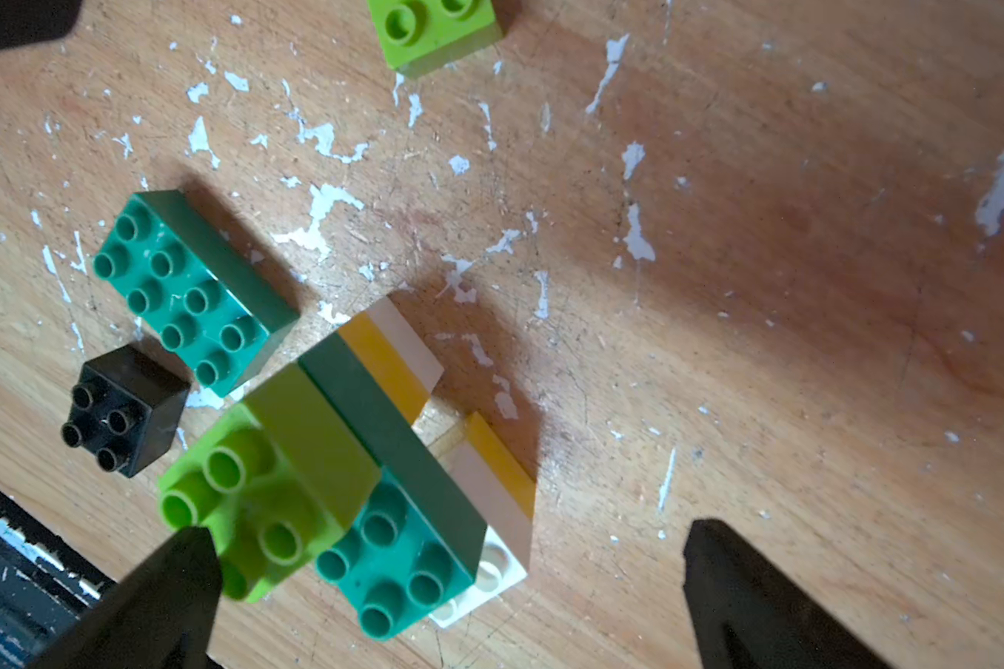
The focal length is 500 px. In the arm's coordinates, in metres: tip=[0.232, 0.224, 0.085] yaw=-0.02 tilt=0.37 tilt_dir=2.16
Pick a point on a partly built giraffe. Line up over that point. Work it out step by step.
Partly built giraffe: pixel (395, 471)
Where the gripper would land: (502, 392)
Gap right in the picture ≈ -0.018 m
Gap up in the picture ≈ 0.003 m
Picture right, in the arm's axes = (cos(yaw), sin(yaw)) = (cos(-0.02), sin(-0.02)) = (1.000, -0.020)
Picture up, in the arm's axes = (-sin(yaw), cos(yaw)) = (0.020, 1.000)
Move = gap right × picture right + gap up × picture up = -0.018 × (1.000, -0.020) + 0.003 × (0.020, 1.000) = (-0.018, 0.003) m
New position = tip + move = (0.232, 0.224) + (-0.018, 0.003) = (0.214, 0.227) m
Length of the move = √((-0.018)² + 0.003²) = 0.018 m
Lined up to begin with (within 0.02 m)? 0.018 < 0.02, so yes
